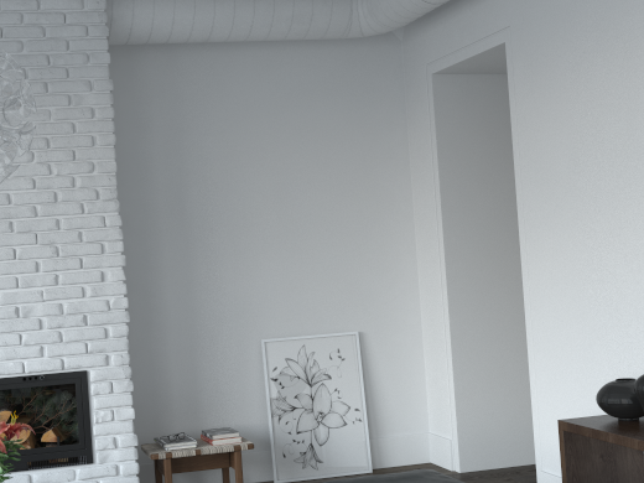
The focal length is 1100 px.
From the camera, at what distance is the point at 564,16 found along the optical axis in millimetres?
5380

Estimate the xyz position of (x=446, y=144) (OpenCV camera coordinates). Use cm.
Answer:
(75, -60, 686)

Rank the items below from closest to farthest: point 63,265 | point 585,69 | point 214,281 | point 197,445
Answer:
1. point 585,69
2. point 63,265
3. point 197,445
4. point 214,281

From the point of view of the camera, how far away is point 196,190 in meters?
6.76

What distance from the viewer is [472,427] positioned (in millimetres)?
6858

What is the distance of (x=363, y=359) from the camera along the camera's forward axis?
707 cm

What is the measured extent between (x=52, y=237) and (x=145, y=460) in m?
1.59

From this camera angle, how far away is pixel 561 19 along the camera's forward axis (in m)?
5.40

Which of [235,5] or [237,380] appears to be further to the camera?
[237,380]

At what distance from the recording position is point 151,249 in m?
6.66

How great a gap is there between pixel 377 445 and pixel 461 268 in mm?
1257

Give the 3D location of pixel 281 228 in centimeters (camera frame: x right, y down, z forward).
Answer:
(-26, -8, 693)

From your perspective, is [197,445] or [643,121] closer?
[643,121]

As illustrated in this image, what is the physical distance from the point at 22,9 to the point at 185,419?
2626 mm

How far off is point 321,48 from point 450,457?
8.80 feet

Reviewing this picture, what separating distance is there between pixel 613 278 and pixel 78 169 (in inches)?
111

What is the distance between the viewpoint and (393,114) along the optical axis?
7189 millimetres

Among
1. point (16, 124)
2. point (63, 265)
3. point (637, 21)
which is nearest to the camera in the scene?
point (16, 124)

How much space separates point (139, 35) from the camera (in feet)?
20.5

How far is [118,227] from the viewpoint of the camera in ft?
19.8

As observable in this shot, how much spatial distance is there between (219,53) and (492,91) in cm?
170

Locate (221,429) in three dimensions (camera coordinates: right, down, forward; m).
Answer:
(-0.60, 1.12, 6.50)

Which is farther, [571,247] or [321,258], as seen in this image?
[321,258]
